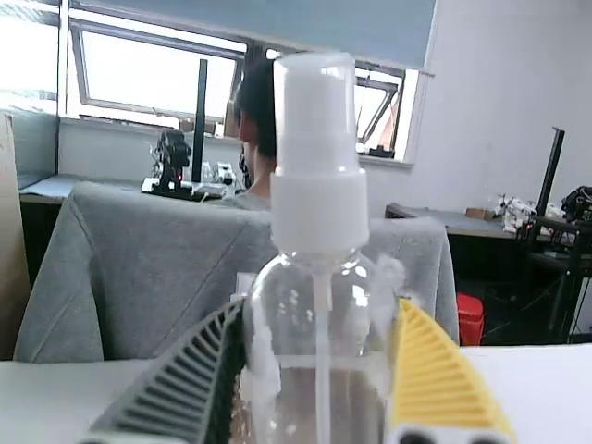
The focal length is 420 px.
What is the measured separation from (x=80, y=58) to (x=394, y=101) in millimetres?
1898

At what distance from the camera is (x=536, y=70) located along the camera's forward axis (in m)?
2.82

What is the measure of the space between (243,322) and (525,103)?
327.3cm

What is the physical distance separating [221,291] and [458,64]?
272.7 cm

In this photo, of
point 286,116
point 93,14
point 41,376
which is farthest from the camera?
point 93,14

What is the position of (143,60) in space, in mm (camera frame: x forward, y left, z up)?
(2371, 870, 921)

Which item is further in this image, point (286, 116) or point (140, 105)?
point (140, 105)

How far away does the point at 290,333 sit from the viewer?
10.5 centimetres

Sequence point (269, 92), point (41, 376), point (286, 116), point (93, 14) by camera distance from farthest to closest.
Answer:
point (93, 14)
point (269, 92)
point (41, 376)
point (286, 116)

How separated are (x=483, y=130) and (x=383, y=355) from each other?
10.173ft

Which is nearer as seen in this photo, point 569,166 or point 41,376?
point 41,376

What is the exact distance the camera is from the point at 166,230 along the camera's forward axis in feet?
1.67

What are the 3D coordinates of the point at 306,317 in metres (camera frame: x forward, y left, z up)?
(0.104, -0.002, -0.024)

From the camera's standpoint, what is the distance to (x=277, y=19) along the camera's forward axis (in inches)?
93.48

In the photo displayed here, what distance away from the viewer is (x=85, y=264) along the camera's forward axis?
0.50 meters

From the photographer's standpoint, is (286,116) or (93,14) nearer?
(286,116)

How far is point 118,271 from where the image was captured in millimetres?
519

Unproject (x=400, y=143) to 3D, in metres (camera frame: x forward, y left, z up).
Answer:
(2.813, -0.690, 0.535)

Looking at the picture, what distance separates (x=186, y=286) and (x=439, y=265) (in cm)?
36.3

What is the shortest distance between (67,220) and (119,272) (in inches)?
3.36

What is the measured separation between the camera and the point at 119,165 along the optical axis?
92.94 inches

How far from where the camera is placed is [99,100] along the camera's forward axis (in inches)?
93.26

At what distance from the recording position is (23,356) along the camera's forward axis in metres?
0.51
